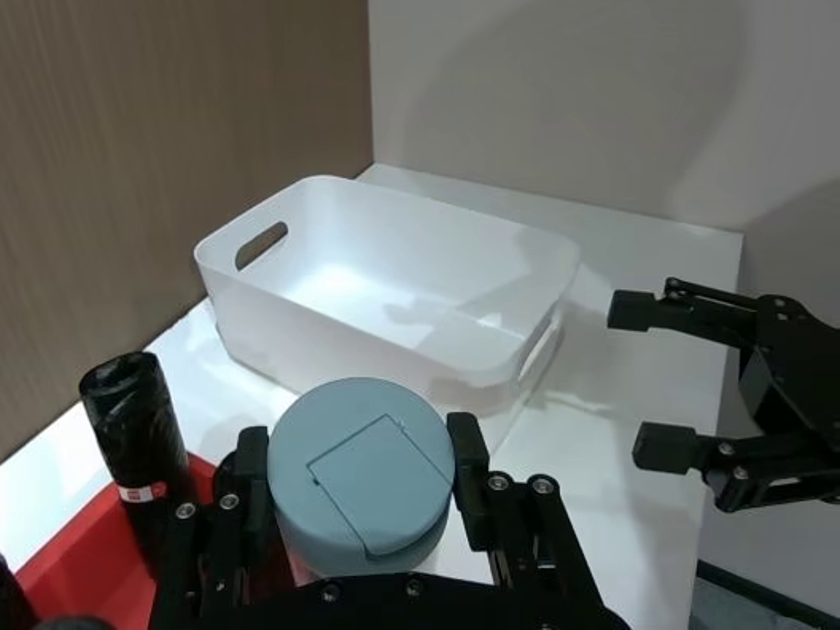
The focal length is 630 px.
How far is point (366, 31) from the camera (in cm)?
85.5
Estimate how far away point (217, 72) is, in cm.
63.2
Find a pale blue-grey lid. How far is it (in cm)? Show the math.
Location: (358, 463)
Edges: (269, 482), (453, 470)
Apparent size = √((453 − 269)² + (482 − 470)²) = 184 px
True size ≈ 4.8 cm
Distance = focal length × true size / apparent size = 630 × 4.8 / 184 = 16.4 cm
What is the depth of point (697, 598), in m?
0.960
